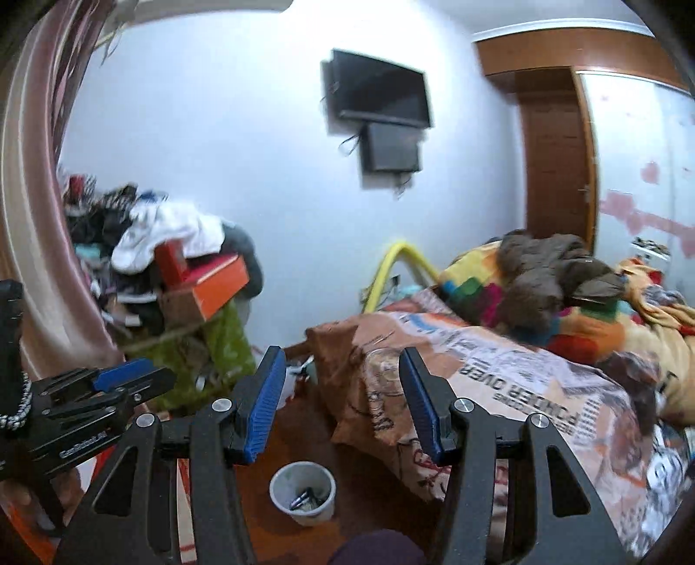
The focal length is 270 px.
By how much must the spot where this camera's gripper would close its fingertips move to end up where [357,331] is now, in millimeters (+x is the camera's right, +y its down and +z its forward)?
(48, 81, 581)

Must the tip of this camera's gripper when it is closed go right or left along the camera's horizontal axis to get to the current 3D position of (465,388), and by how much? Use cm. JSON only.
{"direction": "right", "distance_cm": 28.0}

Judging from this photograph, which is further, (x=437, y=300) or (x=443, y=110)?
(x=443, y=110)

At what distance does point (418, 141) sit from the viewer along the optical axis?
1.540m

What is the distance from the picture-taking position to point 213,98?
2.935ft

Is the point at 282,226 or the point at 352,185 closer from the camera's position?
the point at 282,226

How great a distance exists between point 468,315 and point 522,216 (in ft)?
8.054

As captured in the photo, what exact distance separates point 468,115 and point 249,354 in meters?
2.350

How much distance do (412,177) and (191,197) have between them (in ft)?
4.290

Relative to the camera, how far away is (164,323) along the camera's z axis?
2.116 feet

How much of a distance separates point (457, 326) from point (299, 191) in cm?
95.2

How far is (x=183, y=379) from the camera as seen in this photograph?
2.378 ft

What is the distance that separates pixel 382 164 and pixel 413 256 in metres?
0.636

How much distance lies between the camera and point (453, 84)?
1.565 metres

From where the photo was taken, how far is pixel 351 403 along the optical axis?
0.597 meters

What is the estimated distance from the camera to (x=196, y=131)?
2.992 feet

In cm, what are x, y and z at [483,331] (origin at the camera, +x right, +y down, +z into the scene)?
(43.3, 13.1, 71.6)

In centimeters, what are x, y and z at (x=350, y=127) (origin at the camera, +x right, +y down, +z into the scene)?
(6.4, -87.7, 128.5)

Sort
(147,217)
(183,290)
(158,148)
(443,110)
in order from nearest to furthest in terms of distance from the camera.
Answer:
(183,290) → (147,217) → (158,148) → (443,110)

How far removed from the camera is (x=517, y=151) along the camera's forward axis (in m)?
2.240

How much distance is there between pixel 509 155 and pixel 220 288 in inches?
117.68

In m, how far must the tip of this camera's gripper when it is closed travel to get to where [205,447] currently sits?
0.081

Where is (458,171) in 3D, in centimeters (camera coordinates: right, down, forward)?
(92.4, -90.4, 179.8)

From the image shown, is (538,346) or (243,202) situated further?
(243,202)

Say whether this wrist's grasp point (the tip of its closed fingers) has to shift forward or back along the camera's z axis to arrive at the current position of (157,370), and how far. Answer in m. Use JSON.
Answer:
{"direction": "forward", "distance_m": 0.025}

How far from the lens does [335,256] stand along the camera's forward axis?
1.460 m

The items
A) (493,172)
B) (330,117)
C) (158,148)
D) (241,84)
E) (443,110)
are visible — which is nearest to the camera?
(158,148)
